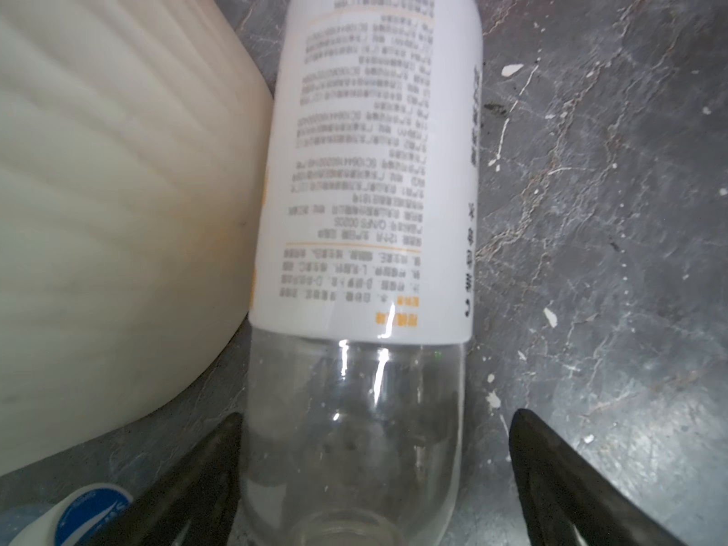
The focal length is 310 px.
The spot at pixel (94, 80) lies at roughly 2.5 inches from the camera.
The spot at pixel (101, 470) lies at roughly 6.1 inches from the camera.
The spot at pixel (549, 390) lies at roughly 4.4 inches from the camera.
